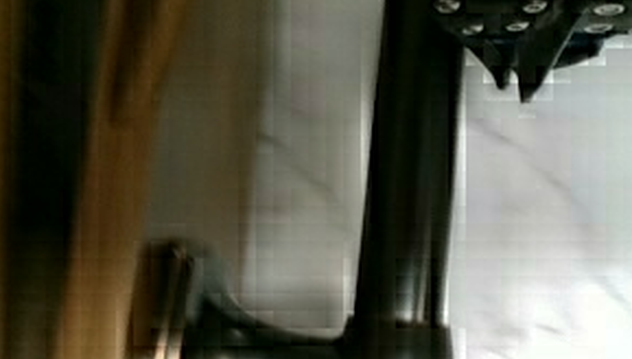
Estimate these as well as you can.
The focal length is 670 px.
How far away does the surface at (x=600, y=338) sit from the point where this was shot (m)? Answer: I'd estimate 0.221 m.
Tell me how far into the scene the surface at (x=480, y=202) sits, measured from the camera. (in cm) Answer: Around 23.2 cm.
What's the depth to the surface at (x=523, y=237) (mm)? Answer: Roughly 229 mm from the viewpoint.
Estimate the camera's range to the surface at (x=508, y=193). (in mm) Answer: Depth: 232 mm.
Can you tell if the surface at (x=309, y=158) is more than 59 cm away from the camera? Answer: no
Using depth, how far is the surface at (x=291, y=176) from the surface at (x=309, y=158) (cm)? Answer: About 0.9 cm apart.
